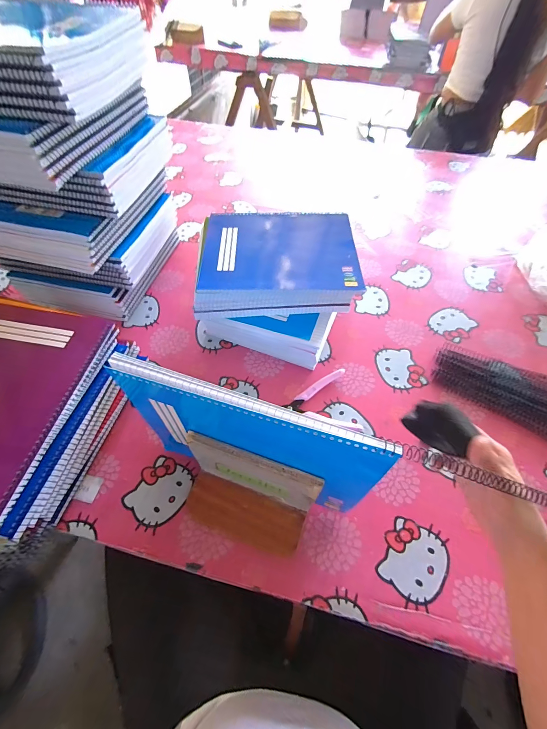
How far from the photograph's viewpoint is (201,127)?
105.6cm

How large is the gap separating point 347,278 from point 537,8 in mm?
1386

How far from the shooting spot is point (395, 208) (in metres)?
0.768

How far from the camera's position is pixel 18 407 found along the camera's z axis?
545 millimetres

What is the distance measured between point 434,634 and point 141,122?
2.591 ft

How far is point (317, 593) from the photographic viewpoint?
0.343 meters

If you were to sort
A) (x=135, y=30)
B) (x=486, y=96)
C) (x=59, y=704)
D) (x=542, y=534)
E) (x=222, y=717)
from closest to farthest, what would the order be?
(x=542, y=534), (x=222, y=717), (x=135, y=30), (x=59, y=704), (x=486, y=96)

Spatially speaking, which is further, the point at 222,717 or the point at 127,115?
the point at 127,115

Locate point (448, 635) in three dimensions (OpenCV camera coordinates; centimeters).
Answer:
(18.6, 28.8, 32.8)

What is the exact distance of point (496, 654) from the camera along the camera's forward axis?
1.042 feet

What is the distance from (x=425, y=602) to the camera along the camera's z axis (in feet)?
1.118

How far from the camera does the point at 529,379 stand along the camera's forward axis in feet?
1.626

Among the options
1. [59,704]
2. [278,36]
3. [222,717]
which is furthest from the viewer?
[278,36]

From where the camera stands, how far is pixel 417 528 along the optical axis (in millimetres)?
381

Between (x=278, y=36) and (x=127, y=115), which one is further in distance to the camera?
(x=278, y=36)

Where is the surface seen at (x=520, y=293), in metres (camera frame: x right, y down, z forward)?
(0.487, -0.140, 0.609)

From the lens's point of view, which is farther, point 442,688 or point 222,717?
point 442,688

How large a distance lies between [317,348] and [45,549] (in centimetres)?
120.3

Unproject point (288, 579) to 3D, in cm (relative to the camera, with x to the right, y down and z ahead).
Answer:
(1.7, 24.4, 34.9)

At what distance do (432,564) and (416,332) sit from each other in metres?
0.357

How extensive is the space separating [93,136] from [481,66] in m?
1.470

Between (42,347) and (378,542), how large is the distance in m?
0.607

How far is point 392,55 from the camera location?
1.480 m
